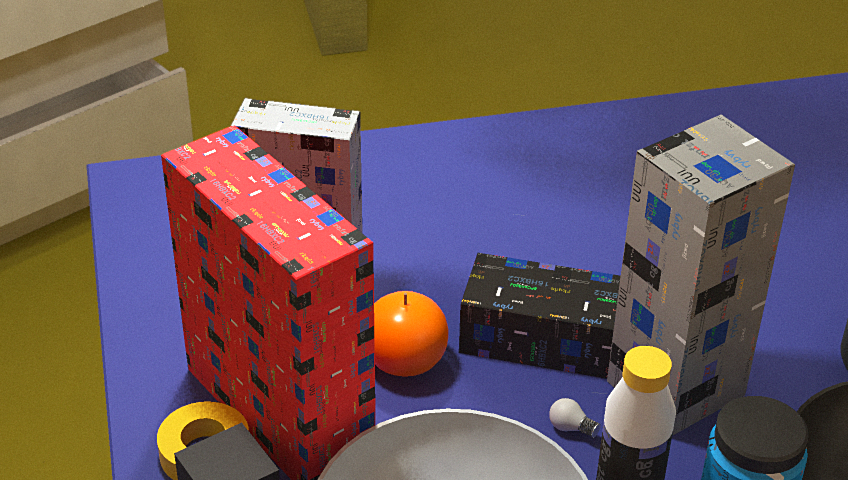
Looking through the camera, the box located at x=539, y=315 is about 1088 millimeters away.
Depth comparison of the bulb located at x=572, y=418 and the jar located at x=756, y=442: the farther is the bulb.
Seen from the camera, of the surface at x=6, y=248 and the surface at x=188, y=441 the further one is the surface at x=6, y=248.
